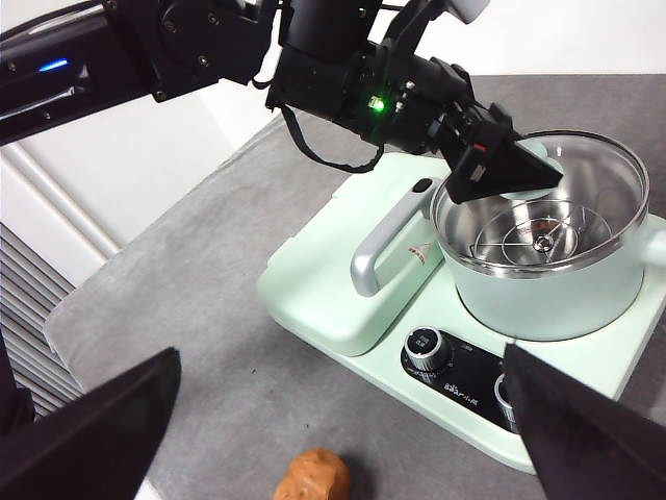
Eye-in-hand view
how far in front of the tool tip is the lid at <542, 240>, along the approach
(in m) Roughly 0.255 meters ahead of the tips.
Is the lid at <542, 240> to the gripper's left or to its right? It's right for the lid at <542, 240>.
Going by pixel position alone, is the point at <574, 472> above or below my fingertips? The point at <574, 472> appears below the fingertips in the photo.
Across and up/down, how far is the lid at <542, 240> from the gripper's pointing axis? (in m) Go 0.163 meters right and 0.060 meters down.
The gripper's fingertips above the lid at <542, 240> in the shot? No.
